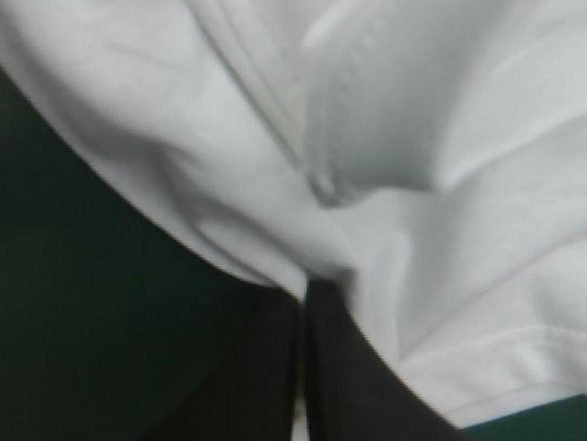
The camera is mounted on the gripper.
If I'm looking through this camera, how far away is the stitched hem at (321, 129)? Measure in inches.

3.9 inches

